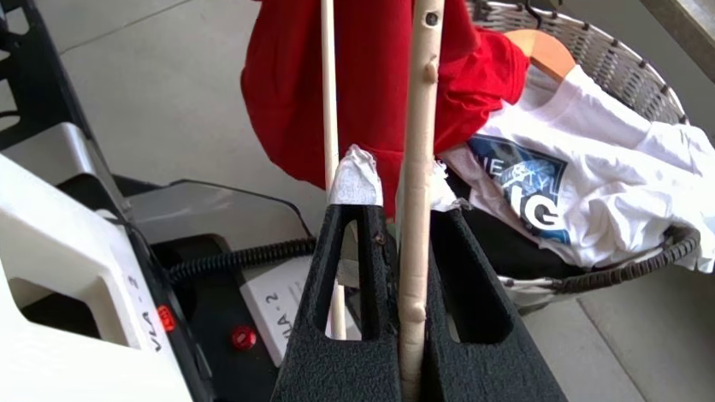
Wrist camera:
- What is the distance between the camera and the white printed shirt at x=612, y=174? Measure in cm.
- 58.3 cm
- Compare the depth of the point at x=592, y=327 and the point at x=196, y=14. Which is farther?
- the point at x=196, y=14
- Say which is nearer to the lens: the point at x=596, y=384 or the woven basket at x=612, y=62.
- the woven basket at x=612, y=62
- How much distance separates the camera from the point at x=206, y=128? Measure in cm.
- 100.5 cm
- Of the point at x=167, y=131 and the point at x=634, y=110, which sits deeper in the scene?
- the point at x=167, y=131
